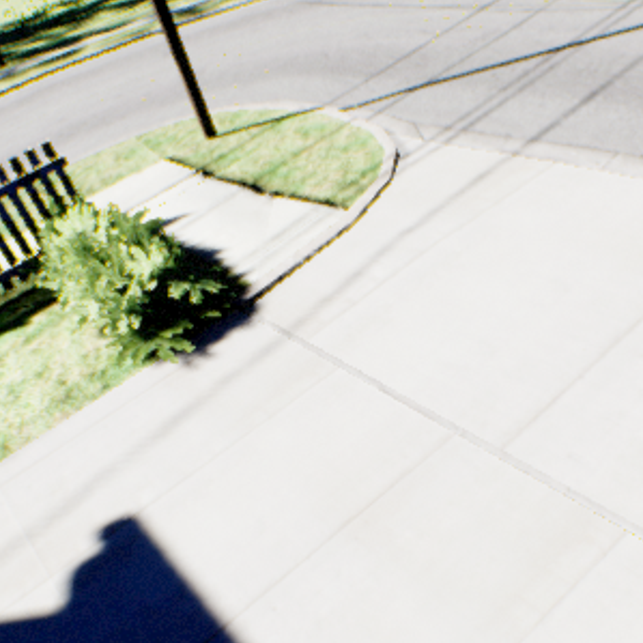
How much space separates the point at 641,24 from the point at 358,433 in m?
7.95

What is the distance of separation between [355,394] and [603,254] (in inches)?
89.8

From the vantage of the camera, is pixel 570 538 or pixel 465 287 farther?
pixel 465 287

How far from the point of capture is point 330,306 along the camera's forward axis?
6.07m

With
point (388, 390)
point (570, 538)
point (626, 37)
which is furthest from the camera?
point (626, 37)

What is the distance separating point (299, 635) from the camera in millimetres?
3486

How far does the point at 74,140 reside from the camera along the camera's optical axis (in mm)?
13141

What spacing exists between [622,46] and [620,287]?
18.1 feet

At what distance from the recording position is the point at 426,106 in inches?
371

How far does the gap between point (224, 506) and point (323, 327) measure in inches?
75.9

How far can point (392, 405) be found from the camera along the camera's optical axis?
15.7ft

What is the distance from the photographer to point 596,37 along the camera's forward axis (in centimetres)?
973

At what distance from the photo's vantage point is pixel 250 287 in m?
6.64

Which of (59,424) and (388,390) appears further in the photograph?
(59,424)

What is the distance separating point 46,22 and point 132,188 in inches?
903

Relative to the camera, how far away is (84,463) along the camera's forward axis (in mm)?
5256

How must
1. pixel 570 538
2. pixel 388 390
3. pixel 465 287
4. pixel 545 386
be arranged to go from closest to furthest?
pixel 570 538 < pixel 545 386 < pixel 388 390 < pixel 465 287

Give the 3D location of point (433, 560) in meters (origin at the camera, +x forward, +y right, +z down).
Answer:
(3.64, 0.62, 1.33)

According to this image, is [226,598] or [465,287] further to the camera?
[465,287]

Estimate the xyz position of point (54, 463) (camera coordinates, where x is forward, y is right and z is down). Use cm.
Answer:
(537, -208, 114)

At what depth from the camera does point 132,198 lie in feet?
31.2

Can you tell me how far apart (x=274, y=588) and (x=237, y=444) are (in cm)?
134

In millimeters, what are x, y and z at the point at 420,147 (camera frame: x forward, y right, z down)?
(8372, 1182, -1973)
